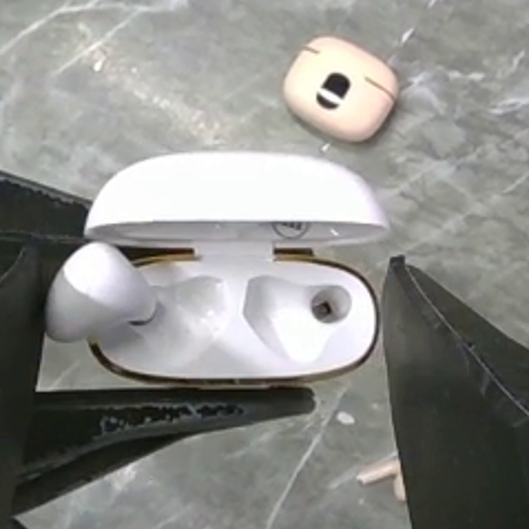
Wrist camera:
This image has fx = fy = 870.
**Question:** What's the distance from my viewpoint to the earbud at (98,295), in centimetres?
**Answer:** Approximately 14.6 cm.

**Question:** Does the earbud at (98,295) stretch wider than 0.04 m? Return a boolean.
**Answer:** false

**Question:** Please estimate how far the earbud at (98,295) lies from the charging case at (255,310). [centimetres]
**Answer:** ~2.9 cm

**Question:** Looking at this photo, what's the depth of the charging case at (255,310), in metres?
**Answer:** I'd say 0.158 m.

